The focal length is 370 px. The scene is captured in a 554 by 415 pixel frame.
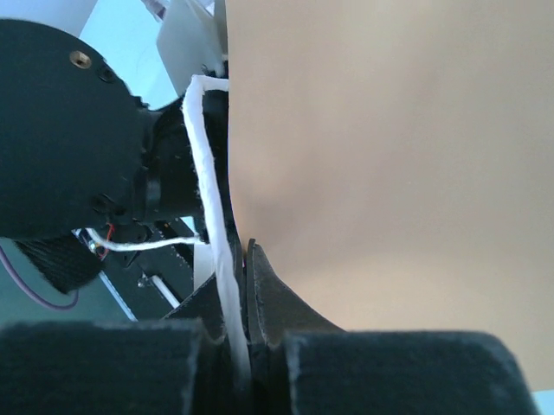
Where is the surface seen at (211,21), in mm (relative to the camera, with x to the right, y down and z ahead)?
(-35, -99, 196)

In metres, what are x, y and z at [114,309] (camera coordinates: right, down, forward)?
(-0.236, 0.148, 0.524)

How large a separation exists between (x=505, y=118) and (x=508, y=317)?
0.435 ft

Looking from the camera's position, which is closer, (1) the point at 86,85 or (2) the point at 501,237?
(1) the point at 86,85

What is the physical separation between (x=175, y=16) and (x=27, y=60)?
0.301ft

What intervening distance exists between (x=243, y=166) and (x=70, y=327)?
5.40 inches

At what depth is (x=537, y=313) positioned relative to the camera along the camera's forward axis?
0.261 m

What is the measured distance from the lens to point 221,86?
17.2 cm

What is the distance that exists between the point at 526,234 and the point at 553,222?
0.79 inches

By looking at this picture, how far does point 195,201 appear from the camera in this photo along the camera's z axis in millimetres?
189

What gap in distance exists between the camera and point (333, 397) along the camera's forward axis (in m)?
0.030

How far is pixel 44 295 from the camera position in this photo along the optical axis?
23.38 inches

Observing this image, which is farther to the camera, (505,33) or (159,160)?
(505,33)

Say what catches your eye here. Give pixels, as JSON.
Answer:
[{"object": "white string handle", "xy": [213, 190]}]

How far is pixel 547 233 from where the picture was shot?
0.259 m

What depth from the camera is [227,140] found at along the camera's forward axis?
0.565 feet

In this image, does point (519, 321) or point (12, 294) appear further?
point (12, 294)

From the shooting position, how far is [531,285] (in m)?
0.258
